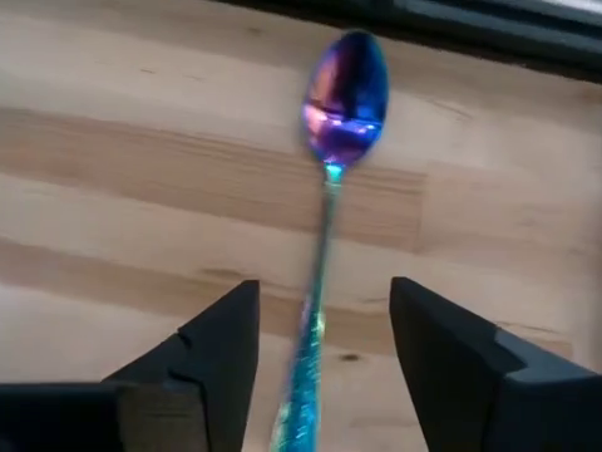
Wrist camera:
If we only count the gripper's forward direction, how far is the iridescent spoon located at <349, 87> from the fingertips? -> 8.5 cm
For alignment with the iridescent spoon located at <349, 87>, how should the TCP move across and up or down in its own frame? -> 1.5 cm to the right, 5.0 cm up
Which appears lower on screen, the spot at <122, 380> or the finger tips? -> the spot at <122, 380>
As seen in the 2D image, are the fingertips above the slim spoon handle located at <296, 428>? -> yes
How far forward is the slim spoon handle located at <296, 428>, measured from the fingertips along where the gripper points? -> 3.3 cm
